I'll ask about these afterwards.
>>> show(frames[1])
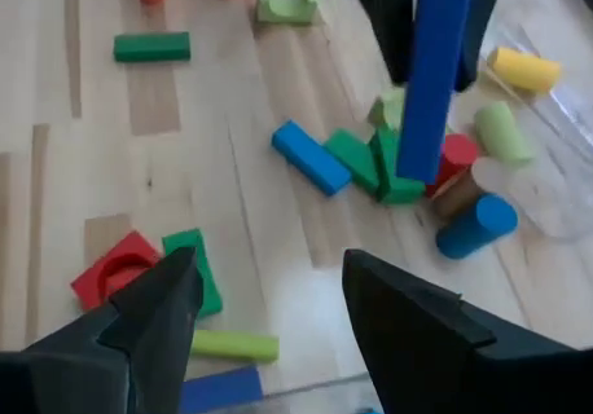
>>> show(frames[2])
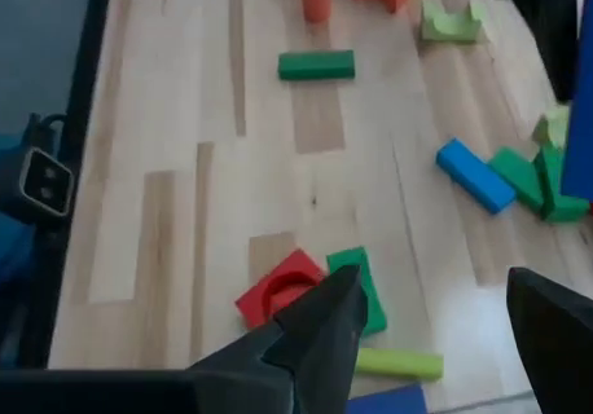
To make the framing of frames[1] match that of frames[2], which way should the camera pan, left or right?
Left
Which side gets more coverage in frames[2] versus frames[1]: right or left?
Left
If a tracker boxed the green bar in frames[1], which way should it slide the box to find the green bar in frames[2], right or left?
Right
